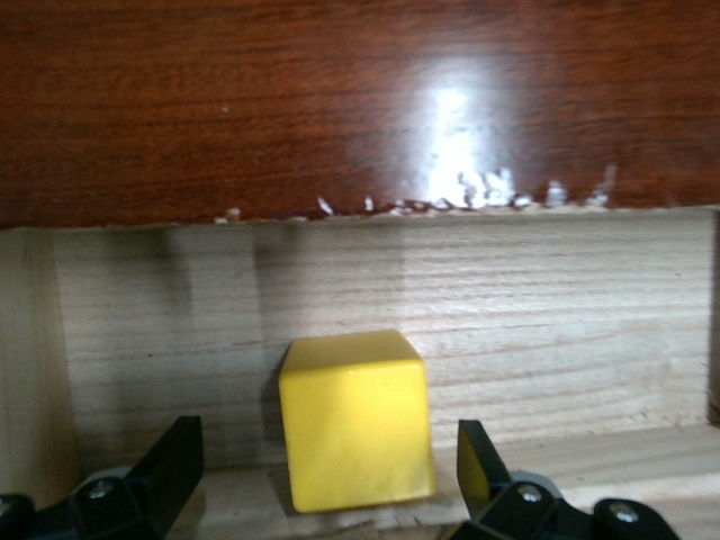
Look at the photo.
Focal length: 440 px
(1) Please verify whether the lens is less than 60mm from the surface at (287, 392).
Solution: No
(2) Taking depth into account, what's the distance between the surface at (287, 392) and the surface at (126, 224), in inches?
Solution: 3in
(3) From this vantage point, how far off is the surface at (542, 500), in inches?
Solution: 4in
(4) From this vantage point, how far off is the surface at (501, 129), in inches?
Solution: 4in
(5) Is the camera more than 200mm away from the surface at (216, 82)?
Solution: No
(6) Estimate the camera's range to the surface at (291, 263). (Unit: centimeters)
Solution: 19cm
